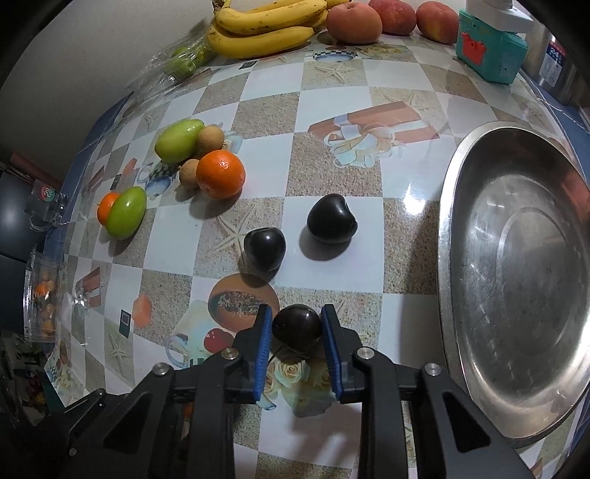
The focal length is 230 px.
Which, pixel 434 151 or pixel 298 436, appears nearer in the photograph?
pixel 298 436

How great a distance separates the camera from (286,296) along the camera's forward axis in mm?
140

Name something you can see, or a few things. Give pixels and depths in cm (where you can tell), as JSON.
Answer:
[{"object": "steel bowl", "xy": [516, 279]}, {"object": "checkered bench", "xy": [332, 122], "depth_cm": 16.4}, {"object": "plum", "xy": [297, 327], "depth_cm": 11.6}, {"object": "green fruit", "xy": [179, 141], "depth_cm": 17.1}, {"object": "orange", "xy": [221, 174], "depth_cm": 14.2}]

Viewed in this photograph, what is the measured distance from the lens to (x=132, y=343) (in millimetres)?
163

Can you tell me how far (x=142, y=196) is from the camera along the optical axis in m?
0.19

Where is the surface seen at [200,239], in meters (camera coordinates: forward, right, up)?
(0.168, -0.074, 0.011)

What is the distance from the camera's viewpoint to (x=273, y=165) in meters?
0.17

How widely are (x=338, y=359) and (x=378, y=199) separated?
4.14 inches

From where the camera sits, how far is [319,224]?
0.13 metres

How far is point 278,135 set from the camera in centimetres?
17.4

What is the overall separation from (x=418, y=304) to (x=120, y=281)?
266 millimetres

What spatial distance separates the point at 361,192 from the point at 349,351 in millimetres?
104

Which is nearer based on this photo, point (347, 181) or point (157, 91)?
point (347, 181)

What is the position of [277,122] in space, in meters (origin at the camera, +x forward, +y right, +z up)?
(0.179, -0.015, 0.118)

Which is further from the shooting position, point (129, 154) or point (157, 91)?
point (157, 91)

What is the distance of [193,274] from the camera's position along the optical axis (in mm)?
162

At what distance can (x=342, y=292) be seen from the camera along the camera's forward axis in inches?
5.19

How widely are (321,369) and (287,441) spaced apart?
6.2 centimetres
